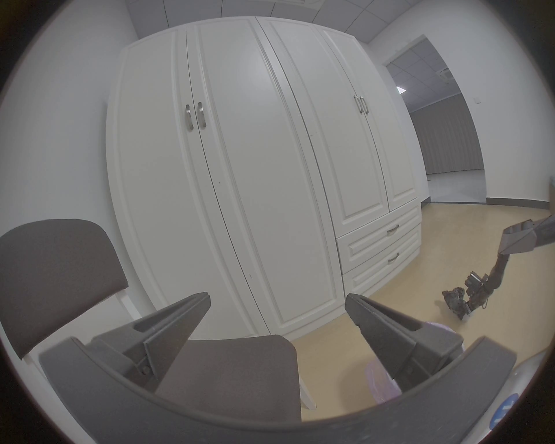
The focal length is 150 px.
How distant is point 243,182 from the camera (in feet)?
1.63

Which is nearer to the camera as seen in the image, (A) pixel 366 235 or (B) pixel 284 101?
(B) pixel 284 101

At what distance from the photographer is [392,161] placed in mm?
692

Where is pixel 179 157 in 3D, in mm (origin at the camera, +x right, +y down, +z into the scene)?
(-329, -220, 429)

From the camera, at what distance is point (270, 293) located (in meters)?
0.56

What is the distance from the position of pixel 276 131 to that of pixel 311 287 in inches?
25.49

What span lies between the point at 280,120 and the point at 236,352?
70.2 centimetres

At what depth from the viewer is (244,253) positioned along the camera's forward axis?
51.9cm

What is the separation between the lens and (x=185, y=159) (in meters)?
0.44

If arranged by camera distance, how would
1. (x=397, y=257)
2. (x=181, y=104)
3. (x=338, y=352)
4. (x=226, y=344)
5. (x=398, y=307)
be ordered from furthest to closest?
(x=397, y=257) → (x=398, y=307) → (x=338, y=352) → (x=181, y=104) → (x=226, y=344)

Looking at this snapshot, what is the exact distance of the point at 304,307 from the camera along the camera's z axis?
2.003 ft

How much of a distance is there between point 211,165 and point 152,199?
23.4cm

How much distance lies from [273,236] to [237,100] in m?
0.53

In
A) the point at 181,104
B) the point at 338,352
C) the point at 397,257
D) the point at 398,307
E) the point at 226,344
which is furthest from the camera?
the point at 397,257

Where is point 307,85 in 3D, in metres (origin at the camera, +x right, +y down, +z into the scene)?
(0.138, -0.618, 0.522)

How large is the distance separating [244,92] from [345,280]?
0.93 metres

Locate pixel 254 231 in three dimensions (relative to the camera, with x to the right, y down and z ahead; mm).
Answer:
(-77, 33, 522)

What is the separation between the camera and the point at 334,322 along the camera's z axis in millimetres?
663

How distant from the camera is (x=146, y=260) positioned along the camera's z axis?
423 mm

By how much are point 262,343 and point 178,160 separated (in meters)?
0.57

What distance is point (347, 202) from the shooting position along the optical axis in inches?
24.36

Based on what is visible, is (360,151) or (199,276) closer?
(199,276)
